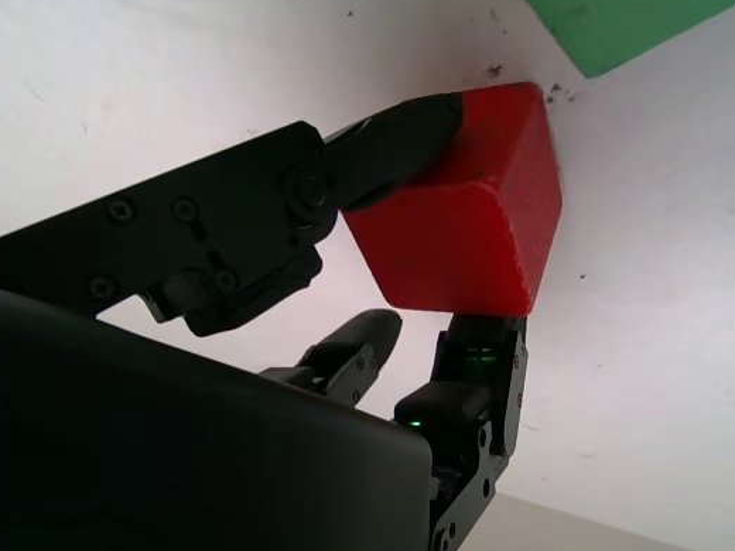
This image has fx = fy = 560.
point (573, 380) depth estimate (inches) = 11.7
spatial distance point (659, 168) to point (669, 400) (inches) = 6.4
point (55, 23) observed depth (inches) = 8.2
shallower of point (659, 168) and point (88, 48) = point (659, 168)
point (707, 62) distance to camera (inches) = 5.4
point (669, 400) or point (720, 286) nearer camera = point (720, 286)
